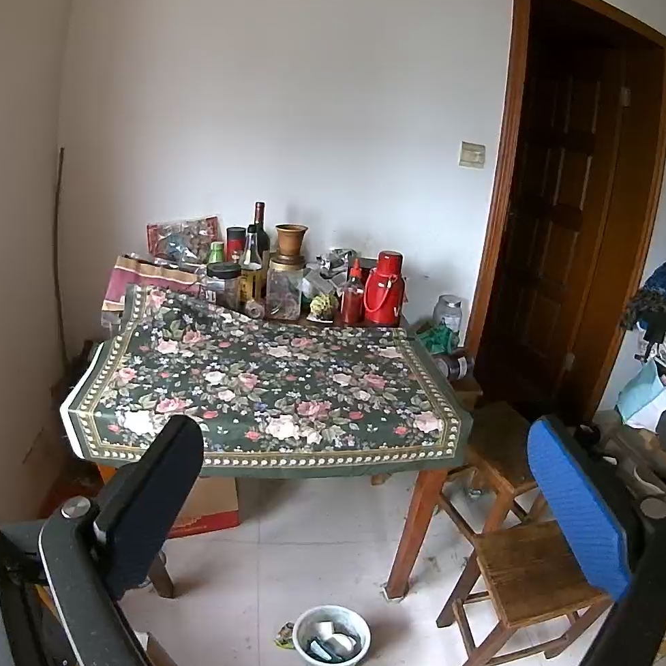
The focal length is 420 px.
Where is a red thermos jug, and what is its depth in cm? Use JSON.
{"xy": [385, 285], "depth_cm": 107.0}
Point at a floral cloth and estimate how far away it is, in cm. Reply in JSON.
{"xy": [283, 399], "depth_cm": 75.8}
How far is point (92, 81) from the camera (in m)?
1.017
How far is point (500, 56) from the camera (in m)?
1.206
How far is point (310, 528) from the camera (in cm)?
126.7
